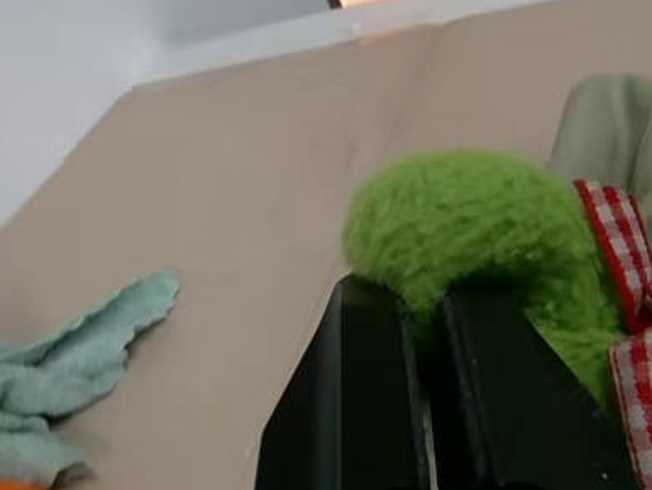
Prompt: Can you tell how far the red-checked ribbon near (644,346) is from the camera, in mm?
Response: 85 millimeters.

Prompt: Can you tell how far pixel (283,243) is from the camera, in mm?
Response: 435 millimeters.

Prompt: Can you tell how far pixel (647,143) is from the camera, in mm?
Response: 157 millimeters.

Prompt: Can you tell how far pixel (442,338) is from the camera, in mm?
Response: 79 millimeters.

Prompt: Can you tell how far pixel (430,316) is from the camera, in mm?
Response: 83 millimeters.

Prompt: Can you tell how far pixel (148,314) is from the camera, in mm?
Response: 428 millimeters.

